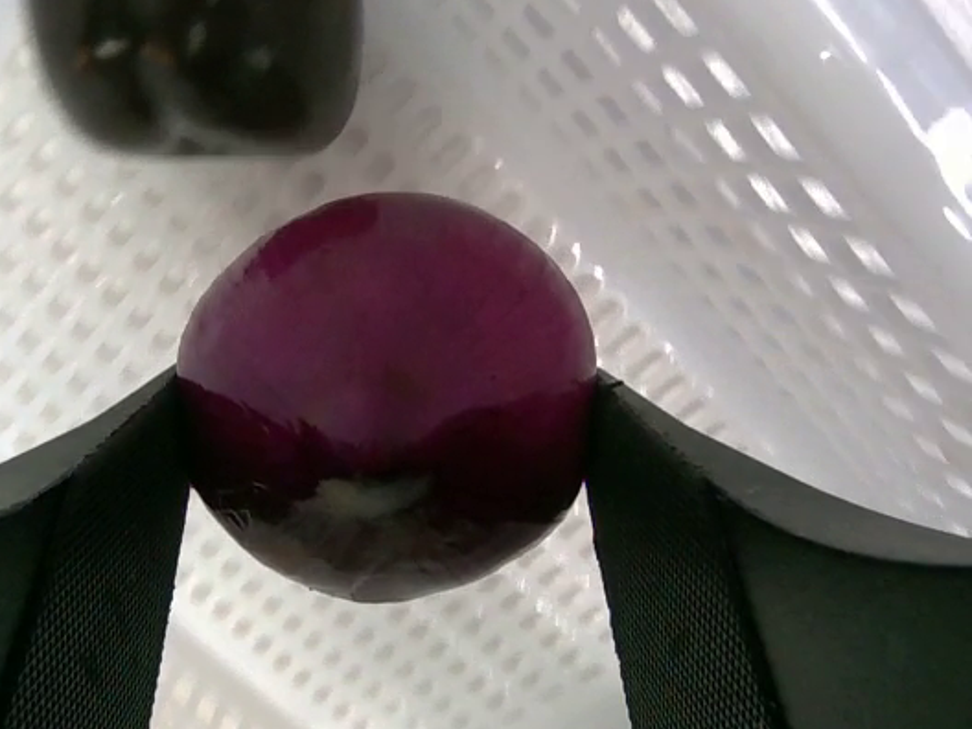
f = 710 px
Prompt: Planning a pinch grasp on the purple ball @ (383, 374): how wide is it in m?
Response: 0.075 m.

